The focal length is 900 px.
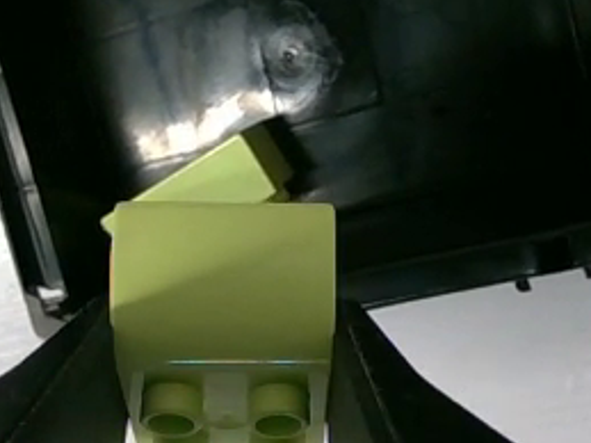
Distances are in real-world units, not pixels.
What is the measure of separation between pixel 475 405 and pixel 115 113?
143 mm

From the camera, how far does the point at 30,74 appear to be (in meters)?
0.245

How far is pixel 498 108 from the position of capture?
0.256m

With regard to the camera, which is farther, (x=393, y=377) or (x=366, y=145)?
(x=366, y=145)

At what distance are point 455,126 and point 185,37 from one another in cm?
8.4

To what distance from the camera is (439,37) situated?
0.256 metres

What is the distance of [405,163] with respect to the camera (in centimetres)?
26.3

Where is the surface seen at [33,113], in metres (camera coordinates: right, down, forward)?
(-0.072, -0.030, 0.243)

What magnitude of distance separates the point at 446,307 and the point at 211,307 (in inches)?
6.27

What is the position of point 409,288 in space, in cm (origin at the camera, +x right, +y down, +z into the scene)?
(2.4, 1.4, 19.3)

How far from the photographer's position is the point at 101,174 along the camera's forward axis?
27.0 centimetres

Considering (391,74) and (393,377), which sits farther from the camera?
(391,74)

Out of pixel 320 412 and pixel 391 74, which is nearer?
pixel 320 412

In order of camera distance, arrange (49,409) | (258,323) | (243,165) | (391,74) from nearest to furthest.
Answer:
1. (49,409)
2. (258,323)
3. (243,165)
4. (391,74)

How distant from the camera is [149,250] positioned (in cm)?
12.6

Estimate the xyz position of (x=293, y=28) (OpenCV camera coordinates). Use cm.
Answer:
(-0.1, -5.7, 26.2)

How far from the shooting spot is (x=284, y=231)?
0.417ft

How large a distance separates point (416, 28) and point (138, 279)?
0.156 meters

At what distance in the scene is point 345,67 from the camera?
0.261m

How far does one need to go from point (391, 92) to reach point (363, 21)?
0.022m

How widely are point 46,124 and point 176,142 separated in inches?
1.66

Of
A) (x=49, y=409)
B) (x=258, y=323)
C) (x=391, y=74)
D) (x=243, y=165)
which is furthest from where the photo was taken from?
(x=391, y=74)

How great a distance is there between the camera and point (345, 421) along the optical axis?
0.112 meters
